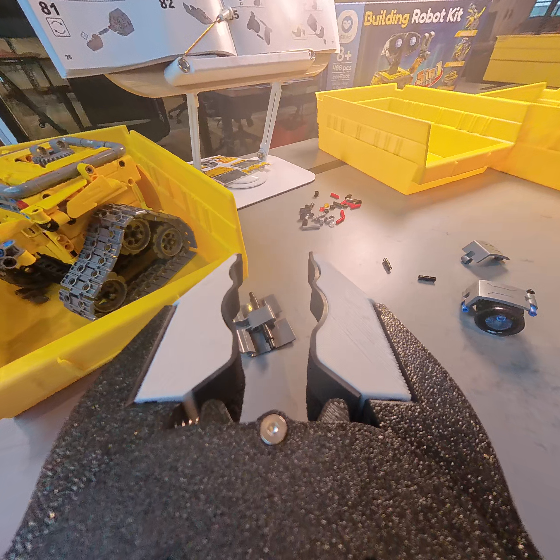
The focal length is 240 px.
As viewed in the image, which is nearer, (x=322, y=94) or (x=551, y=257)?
(x=551, y=257)

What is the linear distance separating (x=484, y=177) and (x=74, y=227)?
1.943ft

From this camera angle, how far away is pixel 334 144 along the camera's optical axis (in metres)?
0.486

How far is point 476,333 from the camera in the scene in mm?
205

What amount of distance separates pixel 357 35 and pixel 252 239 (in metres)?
0.502

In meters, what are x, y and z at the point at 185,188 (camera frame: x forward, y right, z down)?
(0.240, -0.096, -0.093)

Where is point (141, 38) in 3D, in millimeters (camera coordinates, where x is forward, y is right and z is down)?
(223, -131, -229)

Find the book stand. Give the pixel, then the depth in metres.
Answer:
(236, 64), 0.268 metres

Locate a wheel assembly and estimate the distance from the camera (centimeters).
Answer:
(498, 307), 19.1 centimeters

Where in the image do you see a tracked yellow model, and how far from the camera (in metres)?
(90, 230), 0.199 metres

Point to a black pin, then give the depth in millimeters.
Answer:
[263, 326], 202 millimeters

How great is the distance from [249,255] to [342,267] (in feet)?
0.364

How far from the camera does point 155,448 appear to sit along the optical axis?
0.161 ft

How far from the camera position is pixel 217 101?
167.6 centimetres

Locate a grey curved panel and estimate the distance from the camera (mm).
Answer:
[482,253], 251 mm

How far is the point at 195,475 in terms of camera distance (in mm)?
45

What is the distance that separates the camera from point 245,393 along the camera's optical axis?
176 millimetres

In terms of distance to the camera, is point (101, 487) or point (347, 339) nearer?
point (101, 487)

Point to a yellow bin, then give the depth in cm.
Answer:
(187, 193), 23.8 cm

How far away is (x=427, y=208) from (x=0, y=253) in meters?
0.449

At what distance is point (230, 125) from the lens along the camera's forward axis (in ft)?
5.968

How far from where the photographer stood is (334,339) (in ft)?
0.260

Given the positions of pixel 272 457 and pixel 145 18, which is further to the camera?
pixel 145 18
